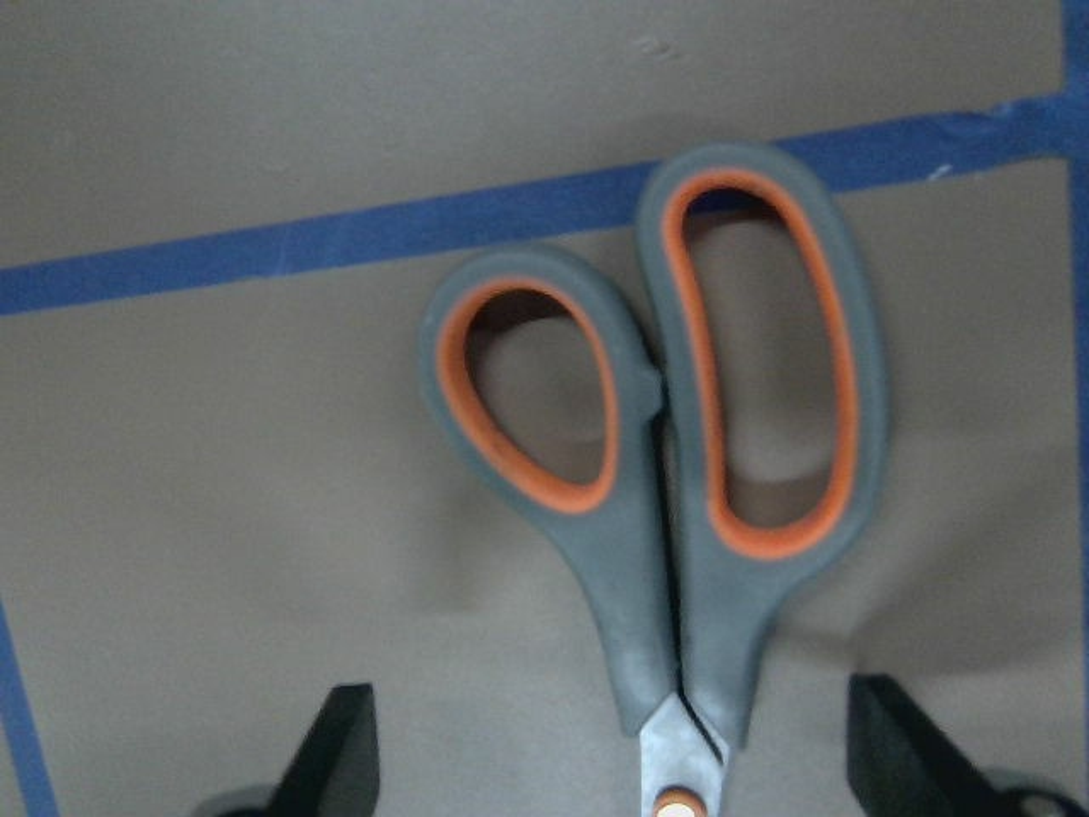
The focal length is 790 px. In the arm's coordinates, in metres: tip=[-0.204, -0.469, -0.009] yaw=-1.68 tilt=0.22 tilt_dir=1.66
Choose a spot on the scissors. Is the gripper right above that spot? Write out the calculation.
Scissors: at (686, 681)
Where the gripper would land: (606, 695)
Error right in the picture ≈ 0.016 m
Error up in the picture ≈ 0.009 m
Picture right, in the arm's axes = (cos(yaw), sin(yaw)) = (cos(-1.68), sin(-1.68)) = (-0.109, -0.994)
Picture up, in the arm's axes = (-sin(yaw), cos(yaw)) = (0.994, -0.109)
Move = error right × picture right + error up × picture up = 0.016 × (-0.109, -0.994) + 0.009 × (0.994, -0.109) = (0.007, -0.017) m
Target = tip + move = (-0.204, -0.469) + (0.007, -0.017) = (-0.197, -0.486) m
Distance to move = √(0.007² + (-0.017)²) = 0.018 m
Lined up (within 0.02 m)? 0.018 < 0.02, so yes
